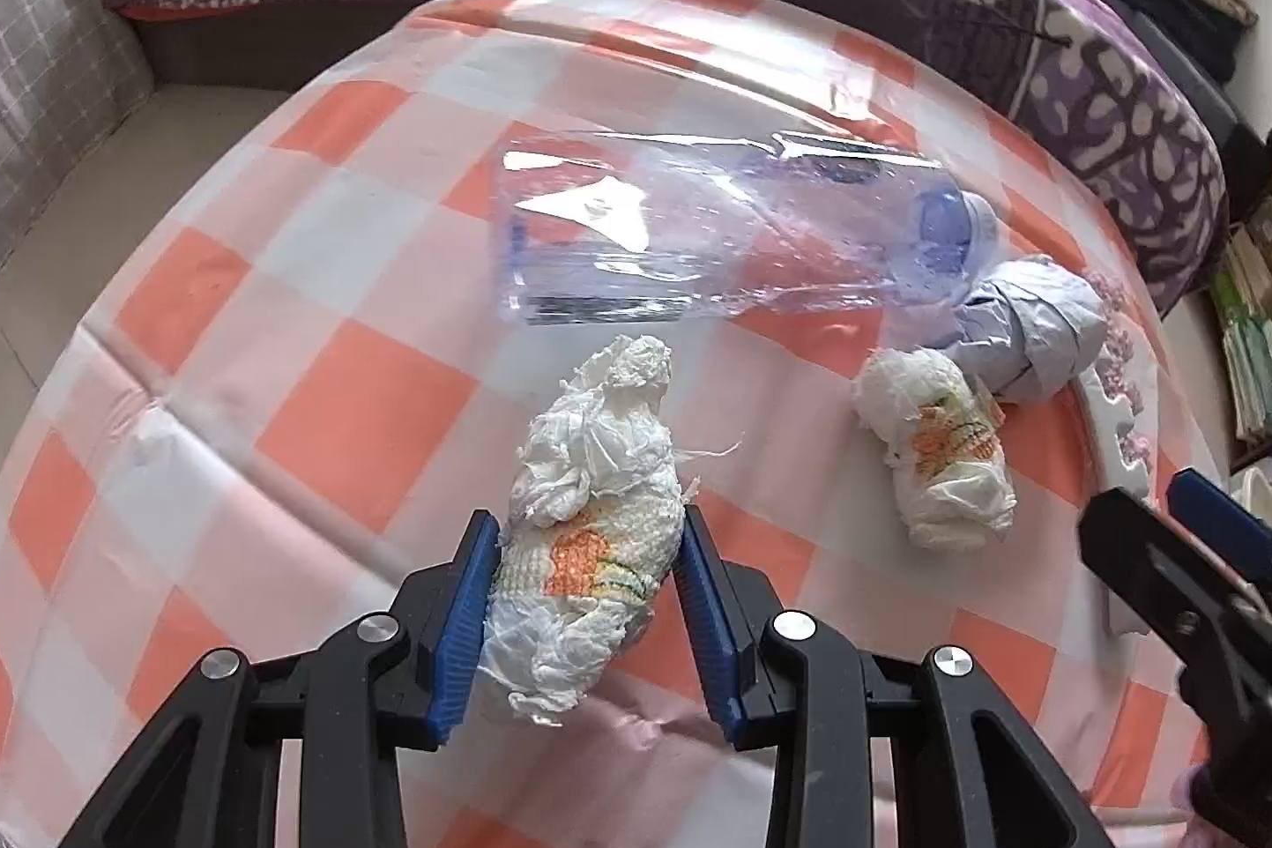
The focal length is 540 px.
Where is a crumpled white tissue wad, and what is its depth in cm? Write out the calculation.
Pixel: (587, 514)
Opposite edges: (510, 513), (679, 547)
Span in the image = sqrt((679 - 510)^2 + (547 - 513)^2) = 172 px
Actual span: about 3.5 cm
Depth = focal length * actual span / span in the image = 540 * 3.5 / 172 = 11.0 cm
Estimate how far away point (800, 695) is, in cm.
6.4
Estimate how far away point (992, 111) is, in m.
0.26
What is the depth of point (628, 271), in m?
0.15
